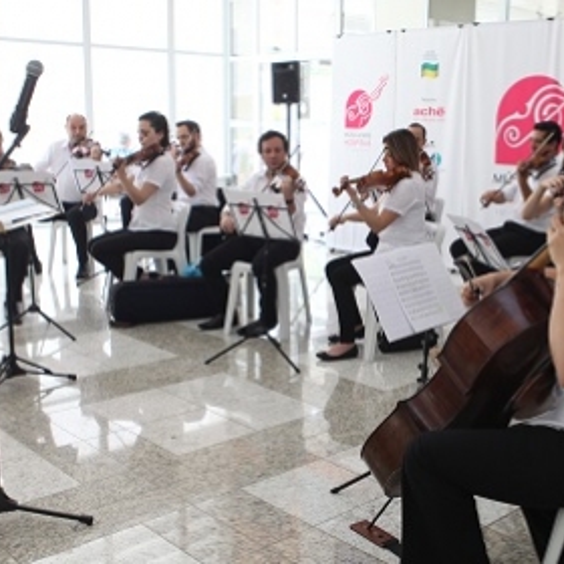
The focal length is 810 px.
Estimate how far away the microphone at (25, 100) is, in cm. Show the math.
Opposite edges: (35, 59), (16, 133)
Real size across the view ≈ 22.9 cm
Size in pixels = √((35 − 16)² + (133 − 59)²) = 76 px
Depth = focal length × real size ÷ size in pixels = 810 × 22.9 ÷ 76 = 244.1 cm
